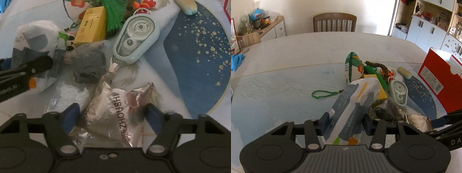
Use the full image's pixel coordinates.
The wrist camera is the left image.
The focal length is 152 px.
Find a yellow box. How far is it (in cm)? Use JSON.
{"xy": [93, 27], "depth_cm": 20.5}
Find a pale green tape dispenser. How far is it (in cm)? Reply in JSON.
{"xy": [135, 39], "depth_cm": 19.4}
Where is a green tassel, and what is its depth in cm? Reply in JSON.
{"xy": [114, 13], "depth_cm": 22.0}
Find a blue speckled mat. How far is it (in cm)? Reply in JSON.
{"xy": [201, 58], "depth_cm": 17.2}
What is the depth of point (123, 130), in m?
0.116
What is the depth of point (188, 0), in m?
0.199
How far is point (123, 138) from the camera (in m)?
0.114
